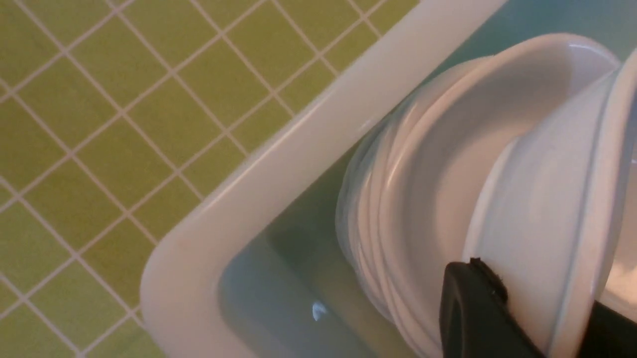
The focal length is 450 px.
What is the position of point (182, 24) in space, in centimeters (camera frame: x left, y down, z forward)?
(8.2, -9.5, 26.8)

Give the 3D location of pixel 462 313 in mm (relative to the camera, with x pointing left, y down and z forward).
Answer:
(-30, 27, 96)

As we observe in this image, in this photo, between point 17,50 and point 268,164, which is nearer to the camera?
point 268,164

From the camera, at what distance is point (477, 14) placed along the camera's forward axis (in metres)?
0.153

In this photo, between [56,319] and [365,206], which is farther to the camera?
[56,319]

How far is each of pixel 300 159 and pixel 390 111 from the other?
4.2 centimetres

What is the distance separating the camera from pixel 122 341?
26.4 cm

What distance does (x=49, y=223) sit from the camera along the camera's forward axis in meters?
0.255

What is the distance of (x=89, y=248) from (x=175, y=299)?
0.495ft

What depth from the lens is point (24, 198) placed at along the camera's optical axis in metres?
0.253

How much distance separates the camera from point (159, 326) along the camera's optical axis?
0.137 m

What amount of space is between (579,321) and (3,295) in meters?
0.282

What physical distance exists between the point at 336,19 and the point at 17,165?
205 mm

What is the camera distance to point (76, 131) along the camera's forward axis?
0.841 feet

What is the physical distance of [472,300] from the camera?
0.096 meters

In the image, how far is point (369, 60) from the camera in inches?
5.79

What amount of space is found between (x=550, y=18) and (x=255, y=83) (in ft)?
0.688

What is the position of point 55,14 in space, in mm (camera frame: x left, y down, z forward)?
(148, -95, 251)

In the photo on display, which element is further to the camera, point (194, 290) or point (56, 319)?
point (56, 319)

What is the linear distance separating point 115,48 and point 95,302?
14.7cm

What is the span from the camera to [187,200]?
26.8 cm
